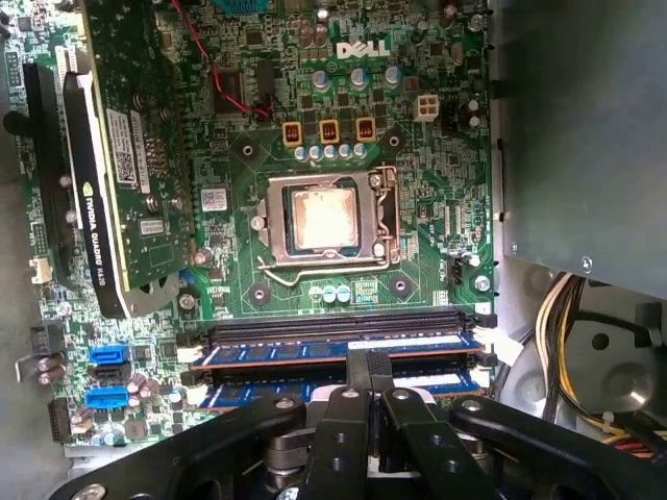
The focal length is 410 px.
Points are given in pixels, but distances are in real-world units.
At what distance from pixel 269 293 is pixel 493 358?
0.391ft

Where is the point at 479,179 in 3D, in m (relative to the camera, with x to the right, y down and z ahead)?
(0.076, -0.039, 0.213)

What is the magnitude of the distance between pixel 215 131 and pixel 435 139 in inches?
4.44

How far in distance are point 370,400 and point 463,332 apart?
0.338 feet

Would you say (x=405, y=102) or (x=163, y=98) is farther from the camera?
(x=405, y=102)

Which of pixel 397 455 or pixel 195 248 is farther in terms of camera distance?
pixel 195 248

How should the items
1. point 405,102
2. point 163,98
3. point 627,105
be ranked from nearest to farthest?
point 627,105 → point 163,98 → point 405,102

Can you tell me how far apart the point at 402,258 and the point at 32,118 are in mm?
201

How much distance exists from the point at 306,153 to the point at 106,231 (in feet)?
0.336

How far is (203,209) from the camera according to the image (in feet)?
0.707

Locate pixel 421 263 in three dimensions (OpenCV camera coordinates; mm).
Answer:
(46, 5, 218)

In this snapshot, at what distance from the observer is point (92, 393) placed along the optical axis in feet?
0.724

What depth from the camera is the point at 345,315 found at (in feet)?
0.712

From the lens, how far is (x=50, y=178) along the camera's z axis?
20.8cm

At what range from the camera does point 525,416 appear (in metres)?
0.104

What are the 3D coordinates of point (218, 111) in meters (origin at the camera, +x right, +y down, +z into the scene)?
(-0.059, -0.072, 0.208)

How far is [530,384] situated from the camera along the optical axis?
23.7cm

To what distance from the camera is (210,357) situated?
204 mm

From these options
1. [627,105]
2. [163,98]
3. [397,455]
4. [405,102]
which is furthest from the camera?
[405,102]

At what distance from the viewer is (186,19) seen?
20.3 centimetres

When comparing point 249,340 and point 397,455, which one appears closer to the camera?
point 397,455

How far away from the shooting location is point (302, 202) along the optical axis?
210mm

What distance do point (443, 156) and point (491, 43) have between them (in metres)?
0.064
